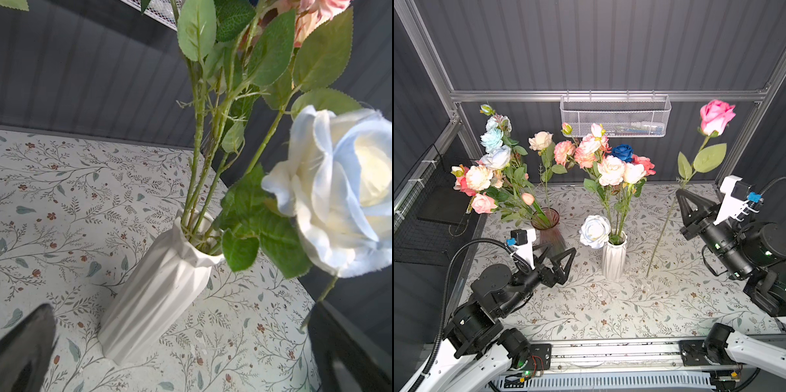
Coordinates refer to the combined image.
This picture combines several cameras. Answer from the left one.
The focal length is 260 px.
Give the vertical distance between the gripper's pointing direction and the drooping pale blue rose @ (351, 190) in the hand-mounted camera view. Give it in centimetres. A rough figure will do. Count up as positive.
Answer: 3
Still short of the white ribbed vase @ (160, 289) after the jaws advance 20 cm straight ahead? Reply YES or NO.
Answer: NO.
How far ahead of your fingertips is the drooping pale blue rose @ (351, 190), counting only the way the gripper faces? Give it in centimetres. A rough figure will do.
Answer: 3
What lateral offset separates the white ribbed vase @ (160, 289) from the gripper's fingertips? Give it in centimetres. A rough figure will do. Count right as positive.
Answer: -2
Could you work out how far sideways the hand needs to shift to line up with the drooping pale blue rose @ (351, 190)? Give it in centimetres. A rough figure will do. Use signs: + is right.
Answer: 7
